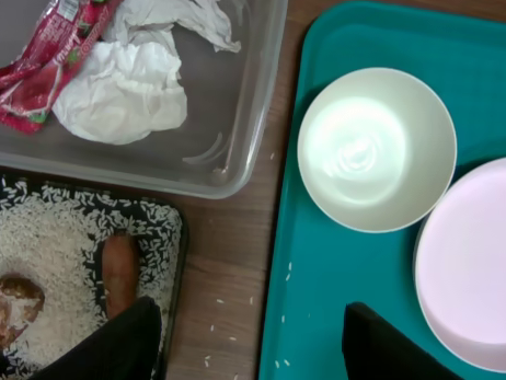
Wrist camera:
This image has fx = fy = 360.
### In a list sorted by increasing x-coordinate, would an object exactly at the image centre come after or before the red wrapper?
After

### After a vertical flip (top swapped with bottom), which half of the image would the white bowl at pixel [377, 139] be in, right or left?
Right

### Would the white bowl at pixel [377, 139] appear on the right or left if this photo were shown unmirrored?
Right

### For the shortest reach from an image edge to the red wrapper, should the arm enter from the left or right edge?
Left

